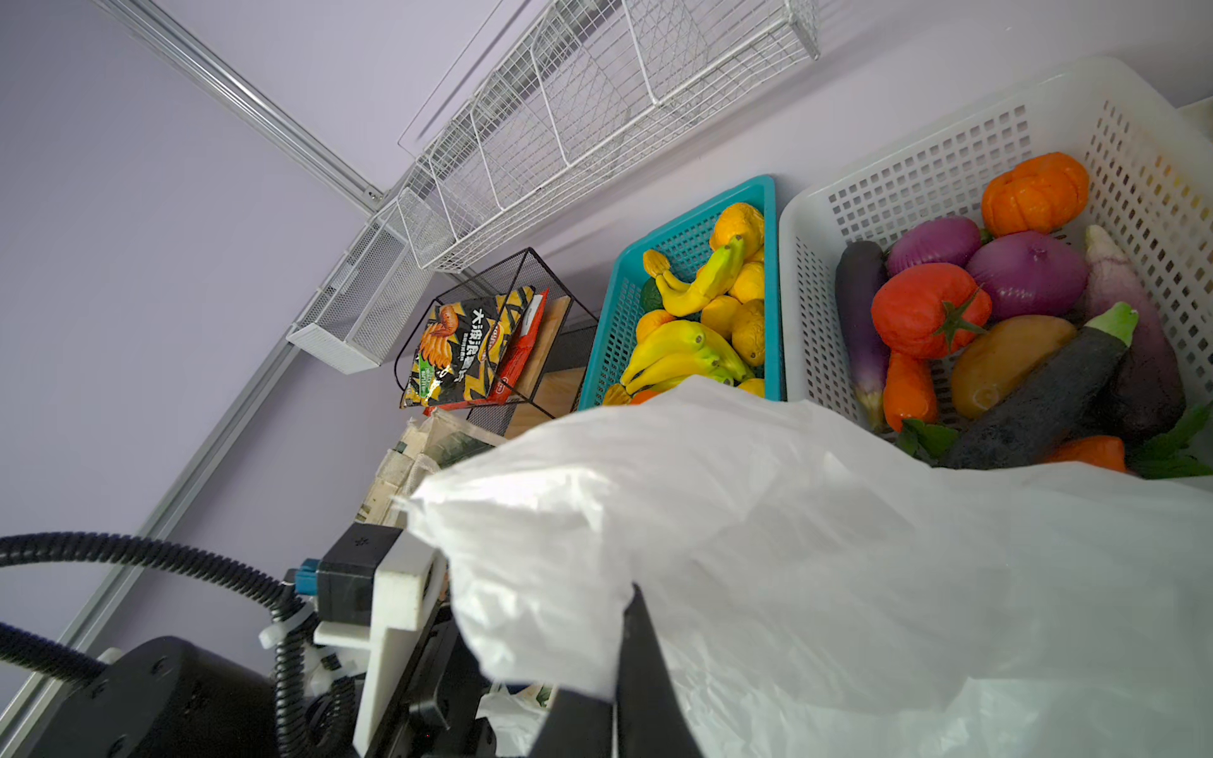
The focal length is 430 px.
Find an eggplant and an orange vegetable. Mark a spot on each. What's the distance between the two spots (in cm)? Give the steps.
Eggplant: at (861, 277), depth ~ 44.3 cm
Orange vegetable: at (1033, 196), depth ~ 35.6 cm
Offset across the image ~ 10.5 cm
Depth offset = 44.3 - 35.6 = 8.7 cm
Distance = sqrt(offset across the image**2 + depth offset**2) = sqrt(10.5**2 + 8.7**2) = 13.6 cm
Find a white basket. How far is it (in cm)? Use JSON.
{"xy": [1093, 114], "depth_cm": 34.9}
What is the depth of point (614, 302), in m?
0.646
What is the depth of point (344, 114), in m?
0.672
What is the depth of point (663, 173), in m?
0.594
